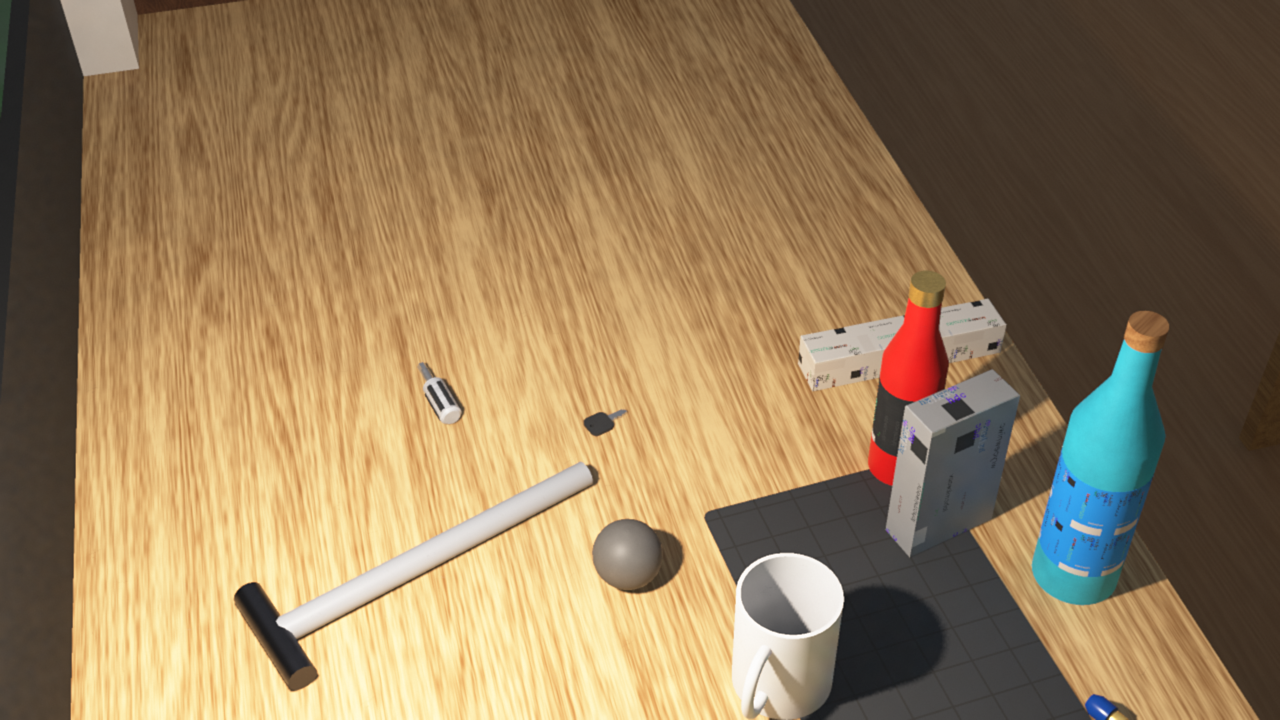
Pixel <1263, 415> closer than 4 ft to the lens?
No.
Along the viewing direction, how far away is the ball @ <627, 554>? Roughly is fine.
It's roughly 4 ft from the lens.
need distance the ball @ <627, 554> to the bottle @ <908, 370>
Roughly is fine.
About 1 ft.
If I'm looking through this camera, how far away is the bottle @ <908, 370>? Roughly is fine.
It's about 4 ft away.
